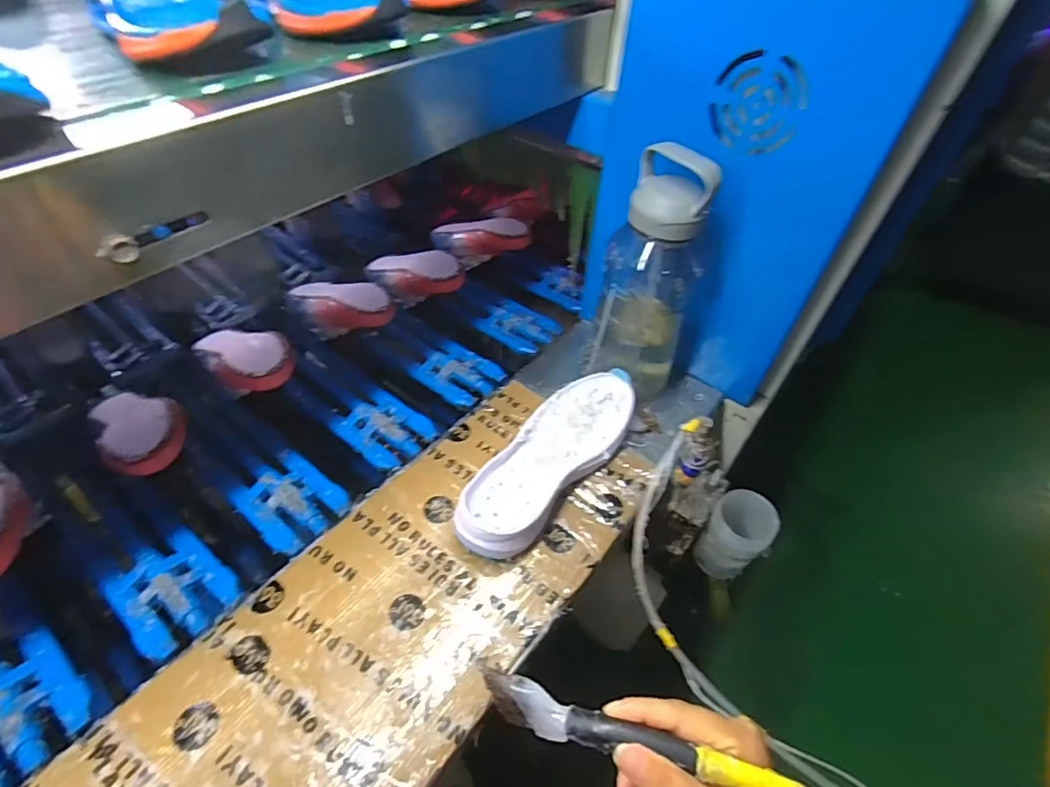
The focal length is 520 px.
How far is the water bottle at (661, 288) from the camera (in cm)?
62.9
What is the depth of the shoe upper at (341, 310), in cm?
75.2
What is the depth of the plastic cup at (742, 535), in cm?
68.3
